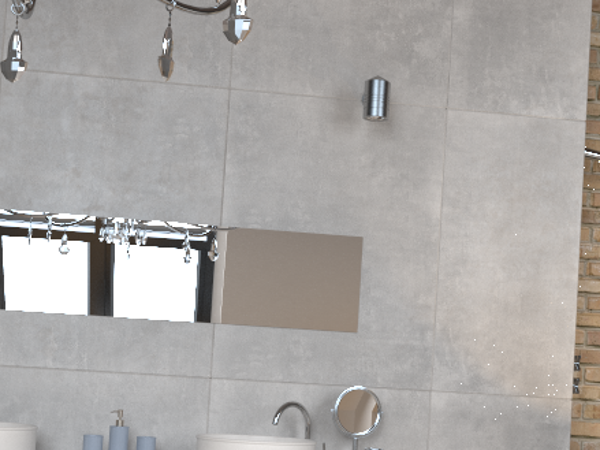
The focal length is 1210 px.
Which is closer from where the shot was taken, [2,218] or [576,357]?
[2,218]

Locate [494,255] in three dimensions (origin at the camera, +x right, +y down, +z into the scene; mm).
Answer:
(777, 120, 4823)

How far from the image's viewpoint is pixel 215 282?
4.71 meters

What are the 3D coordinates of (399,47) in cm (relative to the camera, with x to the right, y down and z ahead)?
(40, -71, 489)

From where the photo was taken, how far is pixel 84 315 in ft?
15.3

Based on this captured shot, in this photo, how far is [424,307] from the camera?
477cm

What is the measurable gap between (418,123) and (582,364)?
1.32 m

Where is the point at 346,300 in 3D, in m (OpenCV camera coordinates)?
(0.18, 0.30, 4.75)

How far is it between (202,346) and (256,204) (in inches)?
23.3

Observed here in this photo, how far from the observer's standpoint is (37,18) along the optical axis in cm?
479

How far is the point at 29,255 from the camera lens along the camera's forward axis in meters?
4.67

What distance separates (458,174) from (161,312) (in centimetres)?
129

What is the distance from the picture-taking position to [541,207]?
4.86m

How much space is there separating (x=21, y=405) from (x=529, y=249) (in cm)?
207

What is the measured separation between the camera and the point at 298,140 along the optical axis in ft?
15.8

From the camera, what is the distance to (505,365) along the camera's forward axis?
4769mm

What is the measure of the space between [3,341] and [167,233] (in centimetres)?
74

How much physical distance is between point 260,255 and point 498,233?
3.14ft

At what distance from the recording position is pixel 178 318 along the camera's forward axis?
468cm

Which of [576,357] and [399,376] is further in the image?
[576,357]
